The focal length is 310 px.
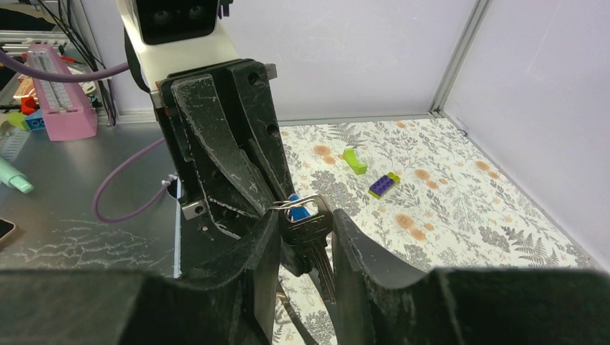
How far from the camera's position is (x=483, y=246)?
0.657 metres

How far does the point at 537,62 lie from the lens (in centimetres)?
76.2

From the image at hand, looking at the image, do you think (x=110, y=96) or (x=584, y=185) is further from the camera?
(x=110, y=96)

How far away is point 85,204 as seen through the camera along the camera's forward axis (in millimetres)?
610

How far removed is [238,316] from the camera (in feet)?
0.203

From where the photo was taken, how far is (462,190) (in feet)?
2.551

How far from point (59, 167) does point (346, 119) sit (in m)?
0.741

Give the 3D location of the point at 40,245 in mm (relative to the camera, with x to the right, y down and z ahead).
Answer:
(-465, 121, 535)

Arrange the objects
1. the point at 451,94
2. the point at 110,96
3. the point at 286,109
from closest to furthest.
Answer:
the point at 110,96
the point at 286,109
the point at 451,94

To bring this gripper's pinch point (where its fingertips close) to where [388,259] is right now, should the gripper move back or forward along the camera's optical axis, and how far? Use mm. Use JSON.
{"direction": "back", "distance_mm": 65}

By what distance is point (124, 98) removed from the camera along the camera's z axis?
81.8 cm

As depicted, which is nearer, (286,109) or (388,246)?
(388,246)

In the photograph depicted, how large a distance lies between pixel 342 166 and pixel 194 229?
38.4 centimetres

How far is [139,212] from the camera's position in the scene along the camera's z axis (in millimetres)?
611

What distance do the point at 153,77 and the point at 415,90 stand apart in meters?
1.017

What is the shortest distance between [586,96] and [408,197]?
0.438 metres

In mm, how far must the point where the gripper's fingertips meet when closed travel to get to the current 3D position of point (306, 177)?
594

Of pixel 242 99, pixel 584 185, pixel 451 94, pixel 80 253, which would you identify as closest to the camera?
pixel 242 99

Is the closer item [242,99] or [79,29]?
[242,99]

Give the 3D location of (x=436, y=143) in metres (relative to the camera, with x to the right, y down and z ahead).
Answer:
(0.382, -0.097, 0.919)

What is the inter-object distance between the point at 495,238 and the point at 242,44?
2.505ft

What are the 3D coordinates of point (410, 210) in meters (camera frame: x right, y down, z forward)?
(0.232, 0.079, 0.705)

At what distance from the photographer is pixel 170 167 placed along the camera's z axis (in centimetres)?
71.0

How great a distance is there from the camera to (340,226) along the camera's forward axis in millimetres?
116

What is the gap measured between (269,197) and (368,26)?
827mm

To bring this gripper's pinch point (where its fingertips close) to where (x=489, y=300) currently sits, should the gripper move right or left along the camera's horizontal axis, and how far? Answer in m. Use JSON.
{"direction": "right", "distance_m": 0.019}

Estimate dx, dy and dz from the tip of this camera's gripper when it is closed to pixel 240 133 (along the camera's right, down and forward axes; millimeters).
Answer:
(-40, -44, 39)
